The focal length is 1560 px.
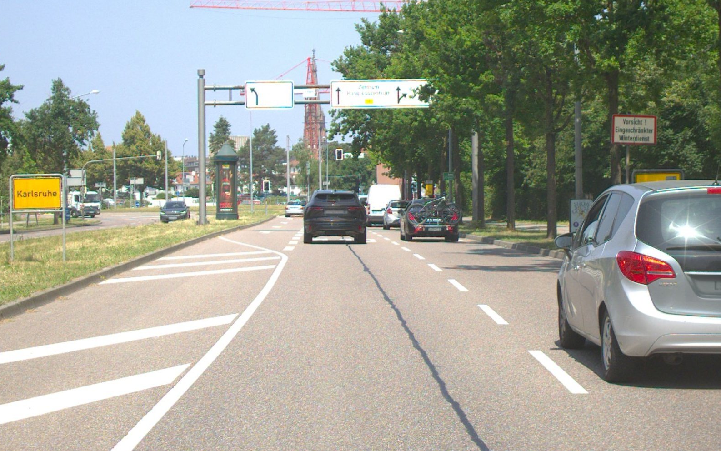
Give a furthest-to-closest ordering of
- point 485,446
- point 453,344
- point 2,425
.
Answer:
1. point 453,344
2. point 2,425
3. point 485,446

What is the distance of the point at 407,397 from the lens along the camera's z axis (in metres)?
11.2

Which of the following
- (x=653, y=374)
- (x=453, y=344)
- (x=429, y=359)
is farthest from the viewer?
(x=453, y=344)

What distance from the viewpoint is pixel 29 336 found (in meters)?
15.6

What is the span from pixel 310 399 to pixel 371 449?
1.96 m

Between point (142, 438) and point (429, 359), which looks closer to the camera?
point (142, 438)

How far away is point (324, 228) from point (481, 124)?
3063cm

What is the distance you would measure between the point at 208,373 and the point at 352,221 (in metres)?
33.6

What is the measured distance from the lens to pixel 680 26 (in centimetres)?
3311

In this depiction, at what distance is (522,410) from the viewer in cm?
1055

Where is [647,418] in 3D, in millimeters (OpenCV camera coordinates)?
(1888, 1261, 10264)

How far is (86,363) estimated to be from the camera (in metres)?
13.2

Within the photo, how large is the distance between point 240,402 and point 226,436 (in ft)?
4.75

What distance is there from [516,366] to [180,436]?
4.46 m

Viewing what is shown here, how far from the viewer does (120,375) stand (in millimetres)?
12519

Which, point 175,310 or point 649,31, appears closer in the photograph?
point 175,310

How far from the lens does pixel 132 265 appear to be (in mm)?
27995

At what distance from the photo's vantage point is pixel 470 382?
12112 mm

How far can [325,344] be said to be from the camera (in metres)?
14.9

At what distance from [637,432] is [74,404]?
385 centimetres

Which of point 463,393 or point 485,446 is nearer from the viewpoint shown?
point 485,446

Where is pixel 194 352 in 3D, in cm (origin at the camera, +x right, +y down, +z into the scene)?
(-151, 115, 1420)

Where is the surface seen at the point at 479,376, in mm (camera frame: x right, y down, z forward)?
(950, 1199, 12479)
